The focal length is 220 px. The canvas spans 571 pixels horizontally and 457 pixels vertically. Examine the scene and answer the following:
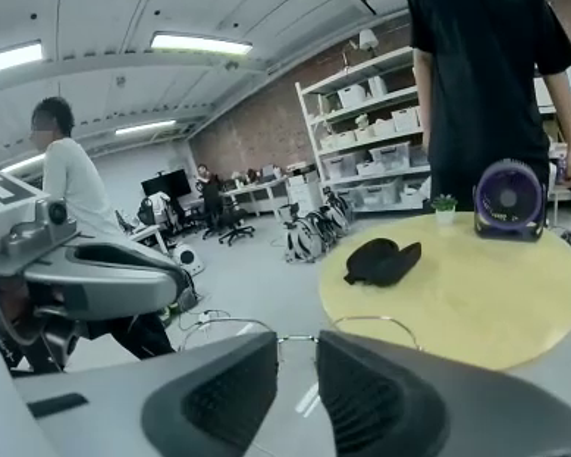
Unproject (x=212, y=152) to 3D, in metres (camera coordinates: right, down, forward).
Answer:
(-1.848, -1.901, 5.262)

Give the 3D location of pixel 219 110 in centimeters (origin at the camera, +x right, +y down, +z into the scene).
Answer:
(-147.6, -257.8, 445.8)

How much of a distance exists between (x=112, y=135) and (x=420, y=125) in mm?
5397

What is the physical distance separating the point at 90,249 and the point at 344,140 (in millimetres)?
2826

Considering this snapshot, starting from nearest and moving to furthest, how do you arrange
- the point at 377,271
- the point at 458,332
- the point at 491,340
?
1. the point at 491,340
2. the point at 458,332
3. the point at 377,271

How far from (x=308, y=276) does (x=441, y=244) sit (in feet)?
5.08

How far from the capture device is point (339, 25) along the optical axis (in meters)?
2.41

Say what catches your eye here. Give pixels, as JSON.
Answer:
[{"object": "glasses", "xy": [228, 332]}]

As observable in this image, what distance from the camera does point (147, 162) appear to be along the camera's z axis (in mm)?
4848

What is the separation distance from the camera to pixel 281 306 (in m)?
1.68

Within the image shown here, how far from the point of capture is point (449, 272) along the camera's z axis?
0.38m

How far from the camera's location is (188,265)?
2674mm

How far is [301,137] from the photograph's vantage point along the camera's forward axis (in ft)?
11.76

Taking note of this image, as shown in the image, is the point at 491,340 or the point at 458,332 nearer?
the point at 491,340

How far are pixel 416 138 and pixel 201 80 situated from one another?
3504mm

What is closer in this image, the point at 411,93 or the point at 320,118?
the point at 411,93

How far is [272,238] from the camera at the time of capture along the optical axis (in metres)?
3.23

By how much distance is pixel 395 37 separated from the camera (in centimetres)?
204.2
